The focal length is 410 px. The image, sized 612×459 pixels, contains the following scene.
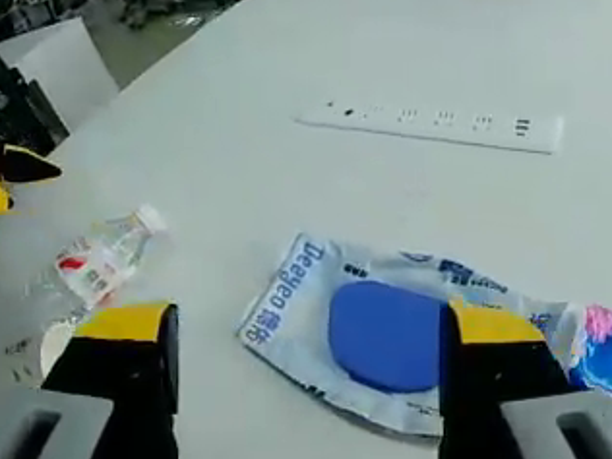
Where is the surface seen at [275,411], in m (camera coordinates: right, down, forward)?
(-0.020, 0.130, 0.266)

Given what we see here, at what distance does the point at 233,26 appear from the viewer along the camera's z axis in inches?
30.85

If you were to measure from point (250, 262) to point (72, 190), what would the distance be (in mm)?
341

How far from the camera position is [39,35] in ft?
5.625

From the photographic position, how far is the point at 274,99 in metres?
0.526

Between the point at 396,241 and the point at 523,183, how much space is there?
0.409ft

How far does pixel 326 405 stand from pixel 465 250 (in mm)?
154

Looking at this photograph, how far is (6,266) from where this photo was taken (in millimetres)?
452

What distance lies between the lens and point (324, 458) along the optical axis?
0.236m

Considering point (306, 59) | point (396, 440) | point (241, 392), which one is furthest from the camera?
point (306, 59)

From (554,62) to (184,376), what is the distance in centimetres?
51.2

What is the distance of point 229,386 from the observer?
287 millimetres

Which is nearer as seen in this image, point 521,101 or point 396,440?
point 396,440

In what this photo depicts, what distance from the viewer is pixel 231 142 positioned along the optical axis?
1.600 feet

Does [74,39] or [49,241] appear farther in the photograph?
[74,39]

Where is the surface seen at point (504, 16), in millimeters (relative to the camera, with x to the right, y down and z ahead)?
(308, -304, 503)

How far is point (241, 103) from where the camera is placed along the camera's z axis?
21.47 inches

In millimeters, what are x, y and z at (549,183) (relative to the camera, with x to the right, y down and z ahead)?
(210, -29, 309)

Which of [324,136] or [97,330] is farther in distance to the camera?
[324,136]

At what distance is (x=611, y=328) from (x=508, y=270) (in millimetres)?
94

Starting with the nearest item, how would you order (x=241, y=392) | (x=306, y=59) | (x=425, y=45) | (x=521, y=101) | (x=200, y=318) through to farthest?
(x=241, y=392)
(x=200, y=318)
(x=521, y=101)
(x=425, y=45)
(x=306, y=59)

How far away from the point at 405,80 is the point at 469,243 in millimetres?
255

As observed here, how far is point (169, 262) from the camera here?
38.6 centimetres
